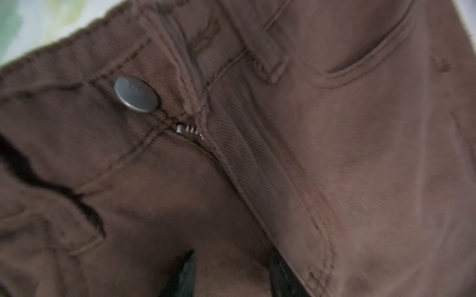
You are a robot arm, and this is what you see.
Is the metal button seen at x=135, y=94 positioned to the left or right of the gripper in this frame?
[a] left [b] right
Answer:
a
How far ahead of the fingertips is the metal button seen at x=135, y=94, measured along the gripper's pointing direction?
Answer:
22 millimeters
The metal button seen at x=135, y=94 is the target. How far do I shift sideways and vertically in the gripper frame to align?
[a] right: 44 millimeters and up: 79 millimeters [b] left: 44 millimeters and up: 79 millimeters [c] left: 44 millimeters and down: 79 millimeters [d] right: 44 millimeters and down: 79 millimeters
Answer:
b
